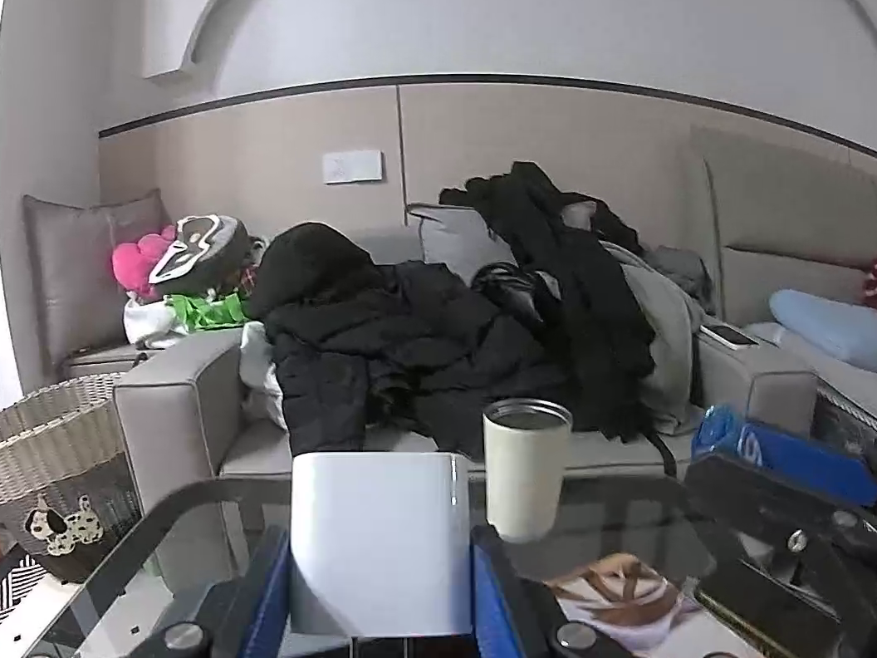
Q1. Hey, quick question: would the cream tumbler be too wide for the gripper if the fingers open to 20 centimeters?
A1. Nope.

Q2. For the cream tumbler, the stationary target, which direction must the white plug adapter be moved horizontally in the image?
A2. Right.

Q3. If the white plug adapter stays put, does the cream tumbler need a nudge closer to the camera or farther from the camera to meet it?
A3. Closer.

